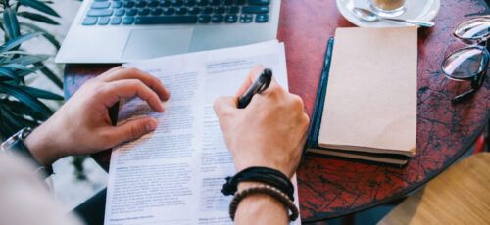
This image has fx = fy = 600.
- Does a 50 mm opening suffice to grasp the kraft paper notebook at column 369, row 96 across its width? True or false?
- False.
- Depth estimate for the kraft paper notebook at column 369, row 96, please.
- ~755 mm.
